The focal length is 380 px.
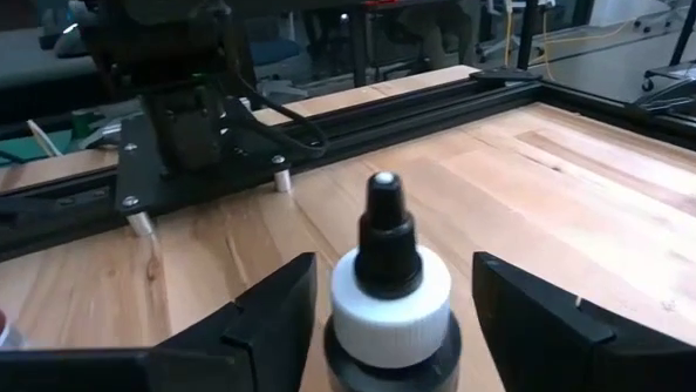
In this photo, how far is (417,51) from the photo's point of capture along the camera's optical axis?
110.28 inches

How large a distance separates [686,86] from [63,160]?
1.967 feet

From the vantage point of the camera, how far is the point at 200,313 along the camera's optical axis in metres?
0.205

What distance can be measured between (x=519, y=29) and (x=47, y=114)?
327.4 cm

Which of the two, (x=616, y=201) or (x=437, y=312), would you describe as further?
(x=616, y=201)

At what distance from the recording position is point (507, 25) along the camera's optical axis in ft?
9.700

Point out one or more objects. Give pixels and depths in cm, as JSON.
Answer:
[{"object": "dark food coloring bottle", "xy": [384, 297], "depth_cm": 8.4}]

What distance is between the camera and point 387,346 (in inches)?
3.22

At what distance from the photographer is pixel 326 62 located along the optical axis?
3.292 metres

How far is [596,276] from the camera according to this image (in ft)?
0.654

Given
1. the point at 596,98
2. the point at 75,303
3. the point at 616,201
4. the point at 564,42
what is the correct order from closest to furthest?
the point at 75,303, the point at 616,201, the point at 596,98, the point at 564,42

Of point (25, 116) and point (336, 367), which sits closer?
point (336, 367)

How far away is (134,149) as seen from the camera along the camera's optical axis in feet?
1.112

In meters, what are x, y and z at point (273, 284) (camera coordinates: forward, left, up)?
(0.083, 0.016, -0.019)

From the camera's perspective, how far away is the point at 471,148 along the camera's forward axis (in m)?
0.338

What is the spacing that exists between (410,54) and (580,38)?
2.177 meters

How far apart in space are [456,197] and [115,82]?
0.239 m

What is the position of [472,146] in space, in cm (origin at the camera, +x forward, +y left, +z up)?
(34.3, -11.5, 4.5)
